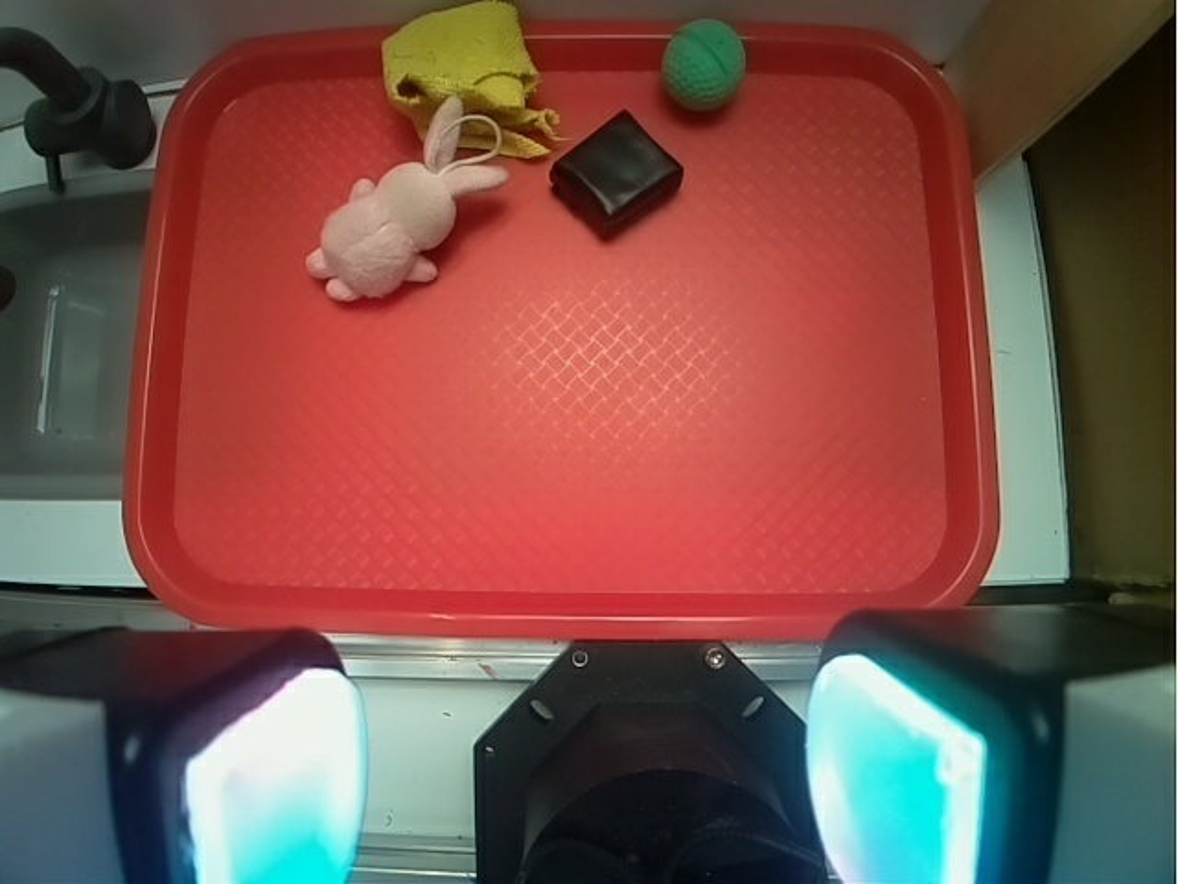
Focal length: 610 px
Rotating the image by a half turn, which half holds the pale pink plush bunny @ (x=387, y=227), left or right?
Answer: right
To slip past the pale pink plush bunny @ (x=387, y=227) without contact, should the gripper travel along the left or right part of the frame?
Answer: right
